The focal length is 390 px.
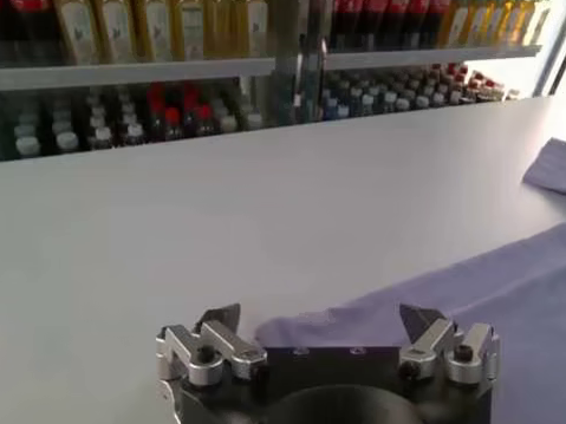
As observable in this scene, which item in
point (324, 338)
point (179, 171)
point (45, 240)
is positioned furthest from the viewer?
point (179, 171)

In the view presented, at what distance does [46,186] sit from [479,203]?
15.26 inches

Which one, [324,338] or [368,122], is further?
[368,122]

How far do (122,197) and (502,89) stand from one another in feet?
4.678

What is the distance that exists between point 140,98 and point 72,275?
830mm

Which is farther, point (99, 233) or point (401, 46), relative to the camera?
point (401, 46)

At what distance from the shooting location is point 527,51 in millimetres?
1255

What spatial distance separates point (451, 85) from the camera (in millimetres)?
1305

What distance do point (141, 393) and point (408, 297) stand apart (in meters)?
0.171

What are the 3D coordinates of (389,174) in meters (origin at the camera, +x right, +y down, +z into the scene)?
(0.109, -0.039, 0.393)

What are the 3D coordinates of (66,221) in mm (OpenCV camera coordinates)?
(-164, 7, 301)

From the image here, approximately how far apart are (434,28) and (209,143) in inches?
37.36

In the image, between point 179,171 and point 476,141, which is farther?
point 476,141

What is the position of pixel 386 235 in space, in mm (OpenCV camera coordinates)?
(85, 19, 314)

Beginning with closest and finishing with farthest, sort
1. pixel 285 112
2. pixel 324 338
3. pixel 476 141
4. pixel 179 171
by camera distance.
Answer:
pixel 324 338 → pixel 179 171 → pixel 476 141 → pixel 285 112

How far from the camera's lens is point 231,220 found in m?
0.316

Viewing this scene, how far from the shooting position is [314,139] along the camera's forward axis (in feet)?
1.450

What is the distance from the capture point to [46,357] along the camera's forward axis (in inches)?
8.31

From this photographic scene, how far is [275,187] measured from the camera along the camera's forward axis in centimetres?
36.0

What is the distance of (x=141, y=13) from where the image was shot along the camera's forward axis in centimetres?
78.5

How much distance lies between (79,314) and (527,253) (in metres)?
0.326

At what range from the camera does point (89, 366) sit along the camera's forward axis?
0.684ft

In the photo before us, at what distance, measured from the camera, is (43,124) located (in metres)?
0.902
